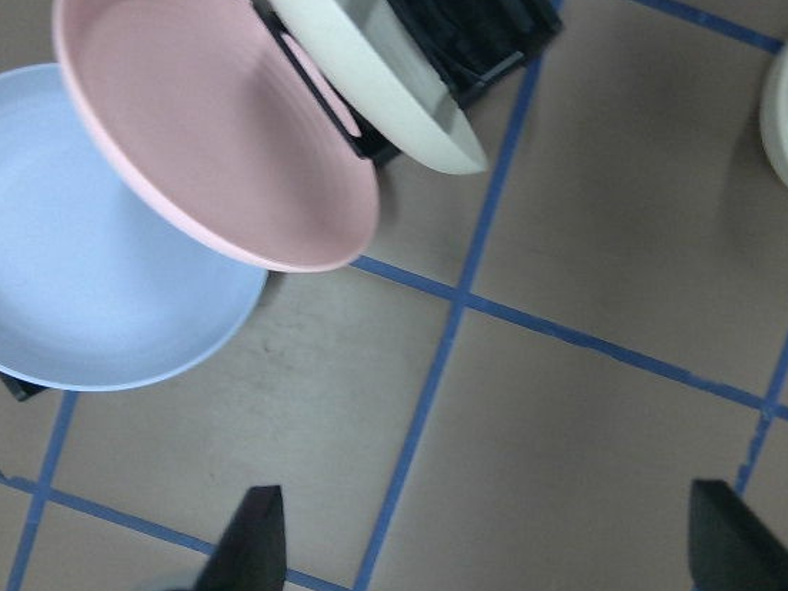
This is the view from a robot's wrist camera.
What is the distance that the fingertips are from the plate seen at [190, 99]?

Approximately 296 millimeters

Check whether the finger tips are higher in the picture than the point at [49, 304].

No

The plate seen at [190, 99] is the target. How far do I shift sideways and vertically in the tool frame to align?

Left: 149 millimeters, up: 123 millimeters

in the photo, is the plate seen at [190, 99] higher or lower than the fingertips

Higher

